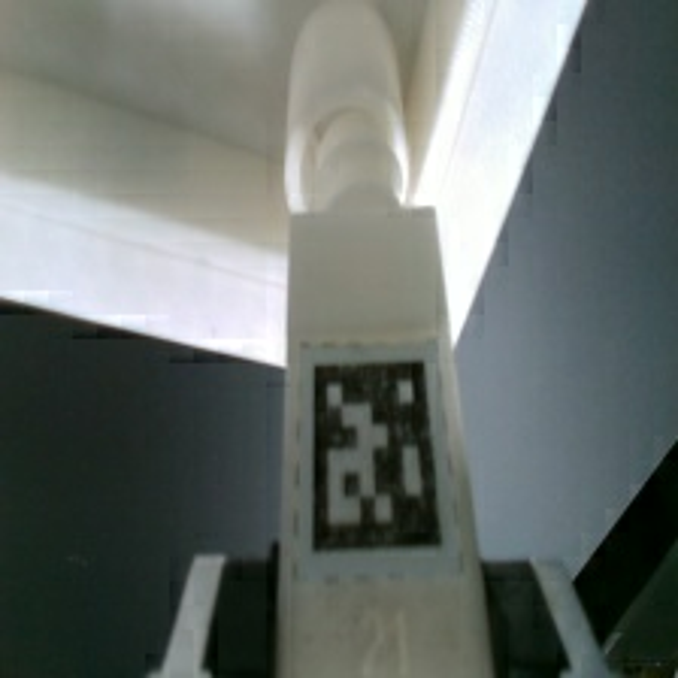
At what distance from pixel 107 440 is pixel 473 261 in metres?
0.168

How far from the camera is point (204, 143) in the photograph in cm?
14.5

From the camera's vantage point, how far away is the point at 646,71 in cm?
15.0

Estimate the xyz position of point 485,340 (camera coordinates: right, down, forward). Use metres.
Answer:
(0.059, 0.002, 0.200)

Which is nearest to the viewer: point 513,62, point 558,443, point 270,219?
point 513,62

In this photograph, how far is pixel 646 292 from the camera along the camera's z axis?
19.2 centimetres

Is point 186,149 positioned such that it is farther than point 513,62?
Yes

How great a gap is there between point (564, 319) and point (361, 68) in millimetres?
121

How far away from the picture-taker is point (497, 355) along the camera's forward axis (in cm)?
20.5

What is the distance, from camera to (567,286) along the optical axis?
0.620ft

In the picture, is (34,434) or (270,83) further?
(34,434)

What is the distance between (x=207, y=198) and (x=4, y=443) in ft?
0.479

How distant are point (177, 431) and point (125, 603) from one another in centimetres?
10.7

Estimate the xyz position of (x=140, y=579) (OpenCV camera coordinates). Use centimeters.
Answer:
(-11.5, 7.8, 27.1)

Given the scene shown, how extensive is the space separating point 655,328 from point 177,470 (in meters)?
0.216

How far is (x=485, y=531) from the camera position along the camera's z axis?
0.265 metres

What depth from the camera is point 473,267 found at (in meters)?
0.143

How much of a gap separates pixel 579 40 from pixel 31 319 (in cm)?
20.0

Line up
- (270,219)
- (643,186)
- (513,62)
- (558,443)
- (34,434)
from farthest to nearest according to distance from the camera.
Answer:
(558,443)
(34,434)
(643,186)
(270,219)
(513,62)

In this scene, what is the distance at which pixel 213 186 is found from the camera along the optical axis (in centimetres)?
13.9

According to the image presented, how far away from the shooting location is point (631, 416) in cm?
22.7

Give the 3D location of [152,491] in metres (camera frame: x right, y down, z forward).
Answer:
(-0.094, 0.044, 0.235)
